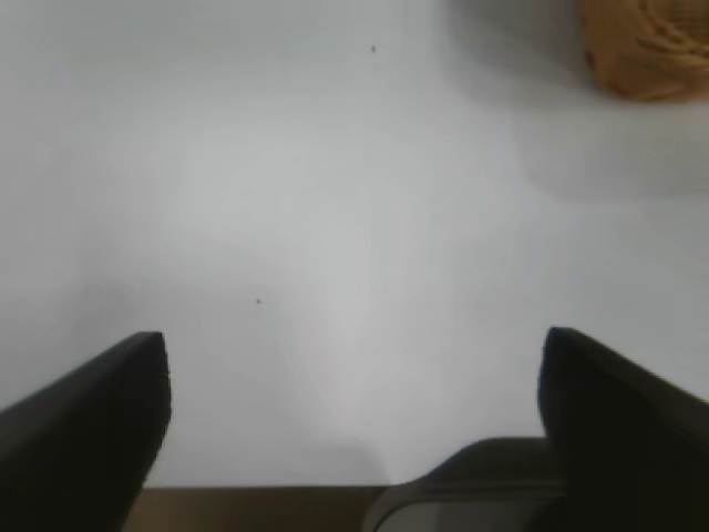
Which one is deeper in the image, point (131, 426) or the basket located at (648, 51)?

The basket located at (648, 51) is further away.

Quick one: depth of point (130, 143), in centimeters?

About 32.7cm from the camera.

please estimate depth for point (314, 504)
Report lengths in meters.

I'd say 0.302m.

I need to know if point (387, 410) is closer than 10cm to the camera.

no

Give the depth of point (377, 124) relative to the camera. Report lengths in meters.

0.343m or so.

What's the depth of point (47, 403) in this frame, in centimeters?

Depth: 8.7cm.

